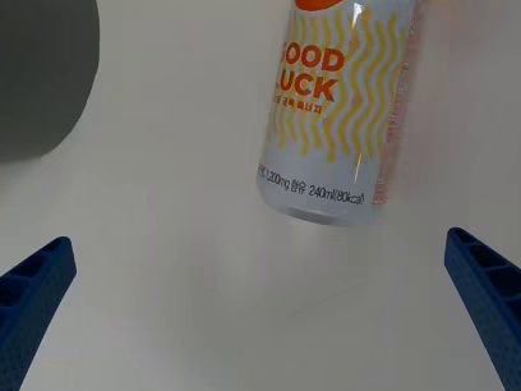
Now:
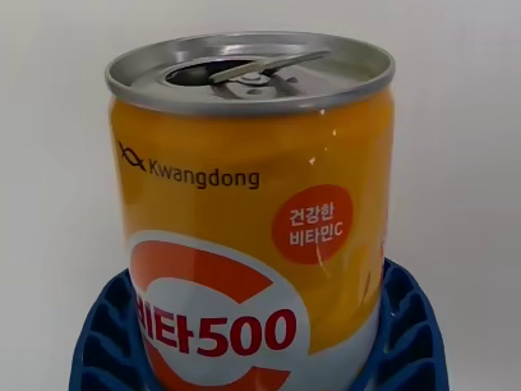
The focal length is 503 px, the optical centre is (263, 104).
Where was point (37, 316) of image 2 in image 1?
[184, 153]
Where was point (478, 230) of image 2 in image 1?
out of view
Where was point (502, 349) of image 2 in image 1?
out of view
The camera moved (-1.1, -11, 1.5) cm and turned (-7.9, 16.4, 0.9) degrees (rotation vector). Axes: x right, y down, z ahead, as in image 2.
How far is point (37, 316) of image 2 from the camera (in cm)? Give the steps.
Match in image 1: (184, 153)
Lens distortion: small
Corrected for the turn = (184, 153) rotated by (7.9, -16.4, -0.9) degrees = (26, 87)
Disparity in y = 87 - 316 = -229 px
Pixels from centre = 87 - 104 = -17 px
Depth = (focal length × move down - pixels from centre × move ahead) / disparity = (503 × (-11) - (-17) × 1.5) / (-229) = (-5533 - (-25.5)) / (-229) = -5507.5 / (-229) = 24.1 cm
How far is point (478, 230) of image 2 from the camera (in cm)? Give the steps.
Match in image 1: out of view, so can't triangulate
Depth by eye ≈ 18.9 cm
